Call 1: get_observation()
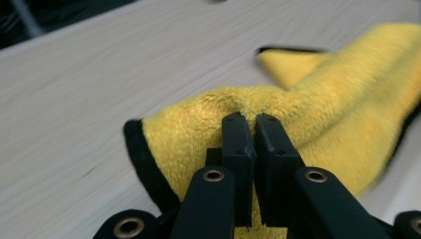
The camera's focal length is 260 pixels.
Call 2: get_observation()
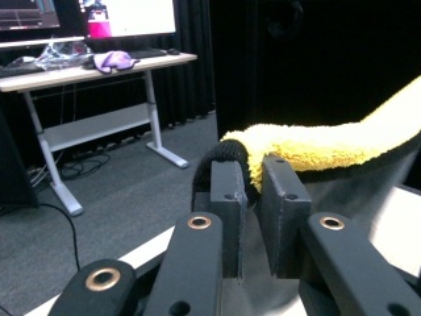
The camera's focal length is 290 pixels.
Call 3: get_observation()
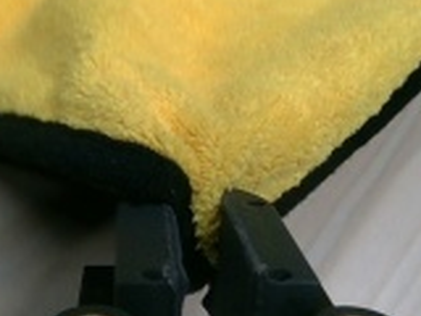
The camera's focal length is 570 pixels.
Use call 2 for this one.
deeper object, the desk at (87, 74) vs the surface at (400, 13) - the desk at (87, 74)
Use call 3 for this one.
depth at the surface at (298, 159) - 0.163 metres
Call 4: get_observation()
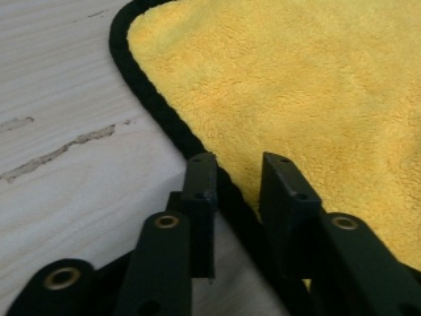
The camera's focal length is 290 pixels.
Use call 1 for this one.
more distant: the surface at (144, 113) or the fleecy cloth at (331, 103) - the surface at (144, 113)
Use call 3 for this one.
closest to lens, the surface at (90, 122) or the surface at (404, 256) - the surface at (90, 122)
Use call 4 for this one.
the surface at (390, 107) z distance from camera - 0.142 metres
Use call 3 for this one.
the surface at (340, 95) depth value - 0.178 metres
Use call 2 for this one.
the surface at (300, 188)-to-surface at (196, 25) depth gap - 2.400 metres
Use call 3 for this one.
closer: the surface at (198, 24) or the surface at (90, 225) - the surface at (90, 225)
